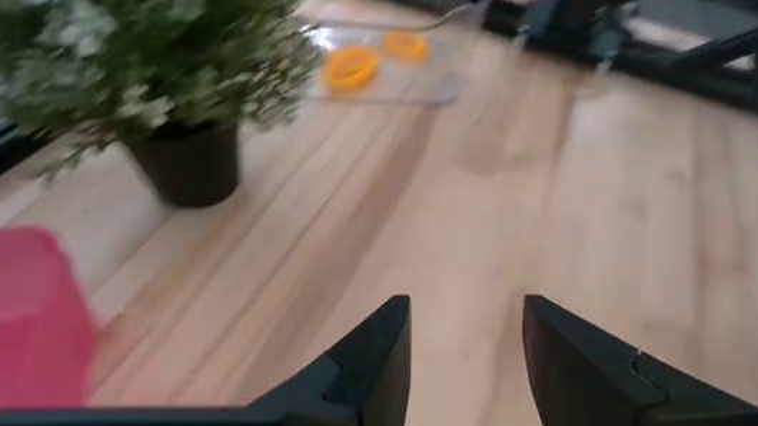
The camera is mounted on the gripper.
Operator: What about the pink bin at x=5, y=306, within 20 cm of the jaw tips?
Robot: no
